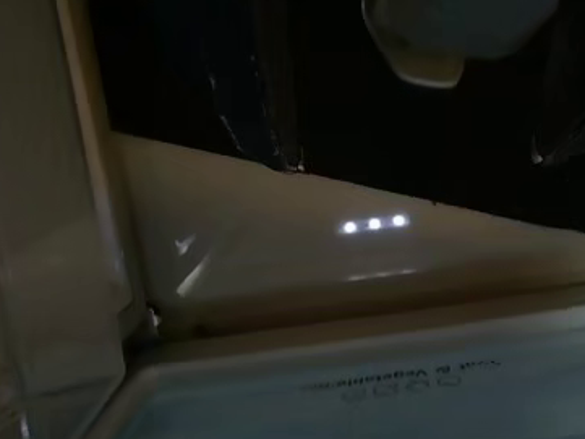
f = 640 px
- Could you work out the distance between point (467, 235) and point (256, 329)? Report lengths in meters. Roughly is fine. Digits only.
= 0.22
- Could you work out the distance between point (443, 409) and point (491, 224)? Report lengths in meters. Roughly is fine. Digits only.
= 0.21
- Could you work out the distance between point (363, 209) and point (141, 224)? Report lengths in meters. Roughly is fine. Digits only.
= 0.21
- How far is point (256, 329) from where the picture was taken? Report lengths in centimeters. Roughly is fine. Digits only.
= 63
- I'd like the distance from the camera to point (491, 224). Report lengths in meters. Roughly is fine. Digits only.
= 0.59
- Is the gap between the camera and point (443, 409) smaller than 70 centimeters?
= yep
